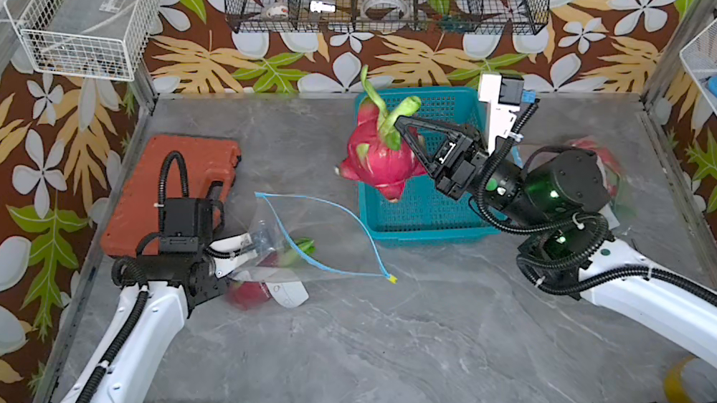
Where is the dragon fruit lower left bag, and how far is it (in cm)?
(251, 294), 82.5 cm
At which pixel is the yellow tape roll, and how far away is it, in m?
(678, 392), 0.785 m
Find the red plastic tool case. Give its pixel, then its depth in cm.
(206, 163), 103.5 cm
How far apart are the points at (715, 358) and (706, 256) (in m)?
0.62
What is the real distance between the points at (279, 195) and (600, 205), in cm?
67.7
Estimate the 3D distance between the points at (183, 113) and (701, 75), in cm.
103.7
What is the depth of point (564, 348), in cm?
86.9
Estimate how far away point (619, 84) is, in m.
1.25
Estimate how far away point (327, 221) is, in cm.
102.3
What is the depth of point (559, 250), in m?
0.57
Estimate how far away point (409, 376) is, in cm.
84.5
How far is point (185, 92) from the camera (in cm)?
126.7
